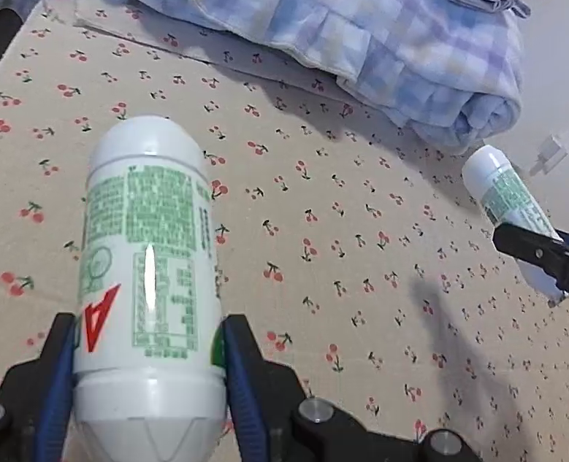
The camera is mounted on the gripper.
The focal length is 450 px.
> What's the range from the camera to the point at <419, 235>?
40.9 centimeters
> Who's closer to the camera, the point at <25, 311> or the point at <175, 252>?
the point at <175, 252>
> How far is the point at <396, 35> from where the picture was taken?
39.5 centimeters
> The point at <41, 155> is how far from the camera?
24.1 centimeters
